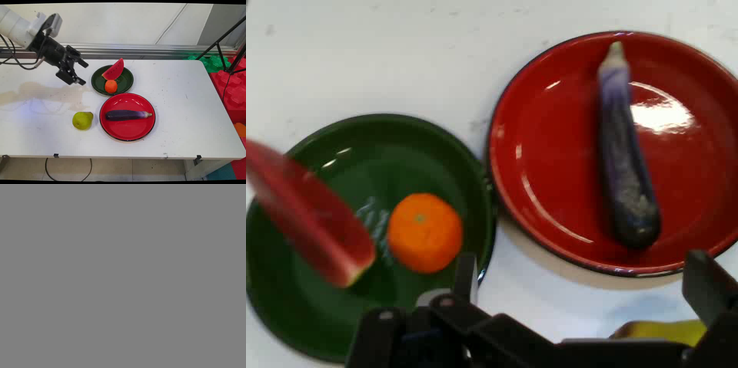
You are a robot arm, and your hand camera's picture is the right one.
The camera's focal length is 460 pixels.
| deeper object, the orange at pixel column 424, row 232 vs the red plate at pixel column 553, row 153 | red plate |
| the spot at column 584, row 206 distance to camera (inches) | 16.7 |
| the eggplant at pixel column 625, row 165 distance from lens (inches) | 15.6 |
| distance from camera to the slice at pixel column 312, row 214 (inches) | 14.5 |
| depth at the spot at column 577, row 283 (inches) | 15.7 |
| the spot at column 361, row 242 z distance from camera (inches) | 14.9 |
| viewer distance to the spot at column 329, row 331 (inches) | 15.5 |
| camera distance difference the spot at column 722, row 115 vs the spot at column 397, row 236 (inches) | 2.3 |
